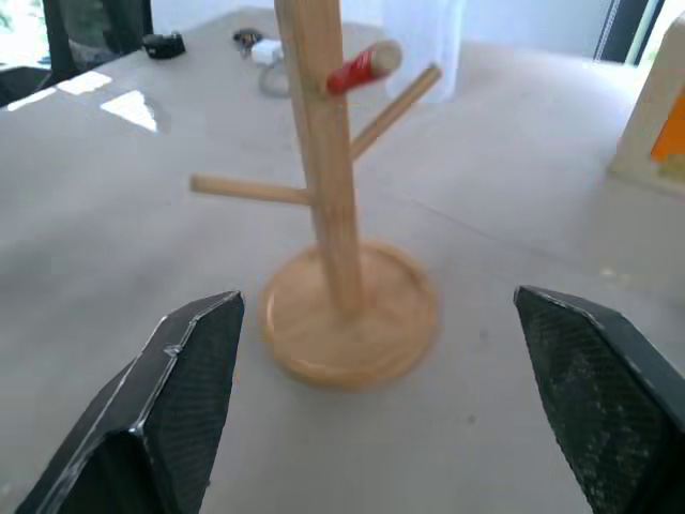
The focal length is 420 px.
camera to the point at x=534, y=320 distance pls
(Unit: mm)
Roughly 92 millimeters.
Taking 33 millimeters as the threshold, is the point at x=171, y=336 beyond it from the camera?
yes
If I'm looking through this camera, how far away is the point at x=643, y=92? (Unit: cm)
Roughly 34.4 centimeters from the viewpoint.
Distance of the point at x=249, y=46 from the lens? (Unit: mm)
Depth: 667 millimeters.
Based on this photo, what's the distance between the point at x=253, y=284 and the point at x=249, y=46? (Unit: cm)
Roughly 50.6 centimeters in a straight line.
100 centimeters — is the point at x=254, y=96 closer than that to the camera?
yes
